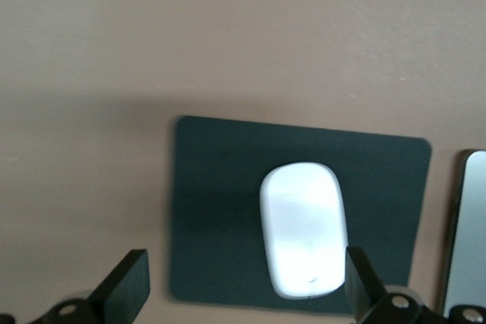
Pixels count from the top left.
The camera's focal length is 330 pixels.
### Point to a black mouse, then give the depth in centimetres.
I can't see the black mouse here.

### Is there a mouse in this image? True or false?
True

